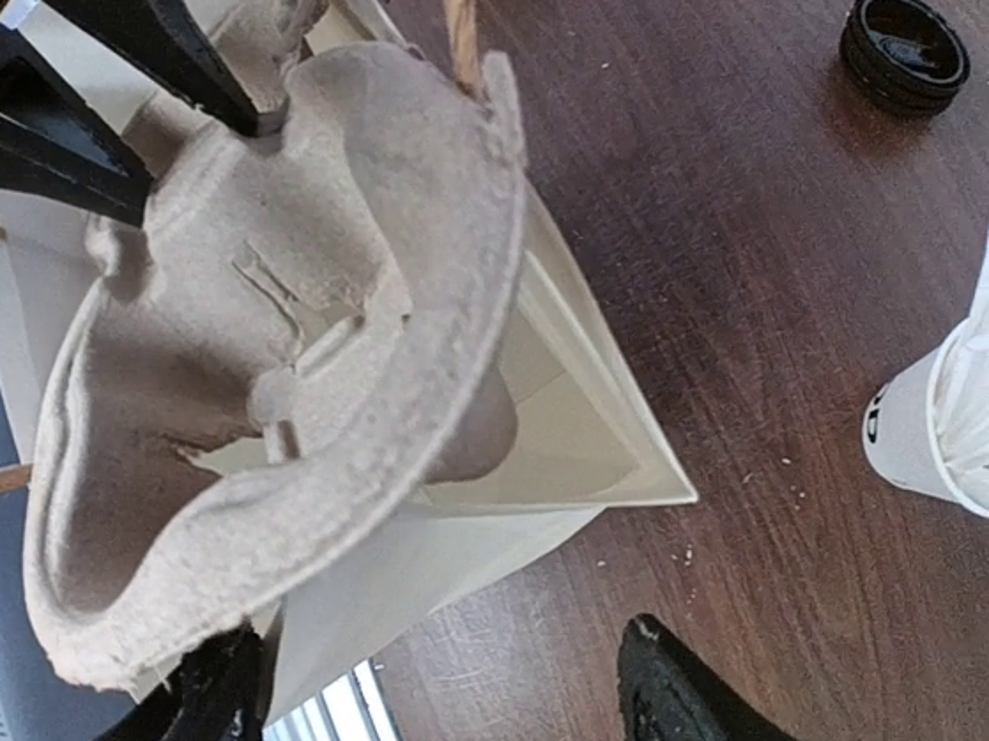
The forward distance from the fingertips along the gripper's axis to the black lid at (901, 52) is 269 mm.
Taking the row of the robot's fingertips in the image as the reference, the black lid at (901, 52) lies above it.
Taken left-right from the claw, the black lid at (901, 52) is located 306 mm to the right.
